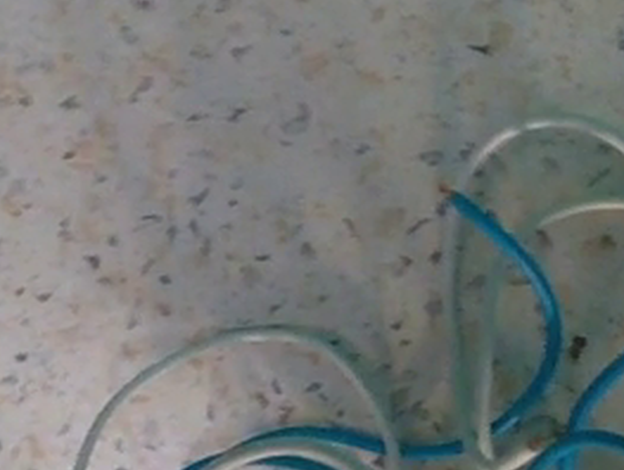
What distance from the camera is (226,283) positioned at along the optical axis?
14.5 cm

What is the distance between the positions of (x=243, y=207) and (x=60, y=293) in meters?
0.04

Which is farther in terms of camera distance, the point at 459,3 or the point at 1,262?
the point at 1,262

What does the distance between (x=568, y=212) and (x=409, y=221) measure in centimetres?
2.2

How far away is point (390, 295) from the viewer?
0.450 ft

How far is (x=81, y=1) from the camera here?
152 millimetres

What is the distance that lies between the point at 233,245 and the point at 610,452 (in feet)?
0.20

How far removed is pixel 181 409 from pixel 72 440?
0.02 metres

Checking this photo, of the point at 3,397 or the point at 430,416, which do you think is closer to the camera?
the point at 430,416

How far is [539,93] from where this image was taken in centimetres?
13.1

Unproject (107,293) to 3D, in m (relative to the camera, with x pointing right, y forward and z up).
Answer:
(-0.033, 0.151, -0.009)

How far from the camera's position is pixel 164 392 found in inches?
5.82

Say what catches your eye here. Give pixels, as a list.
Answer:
- cables (482, 442)

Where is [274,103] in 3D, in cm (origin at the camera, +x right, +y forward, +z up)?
(-0.6, 14.2, 2.0)

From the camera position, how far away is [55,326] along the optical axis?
0.15 meters

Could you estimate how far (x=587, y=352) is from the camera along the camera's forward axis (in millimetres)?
129

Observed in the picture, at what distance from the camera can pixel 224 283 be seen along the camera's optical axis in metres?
0.14
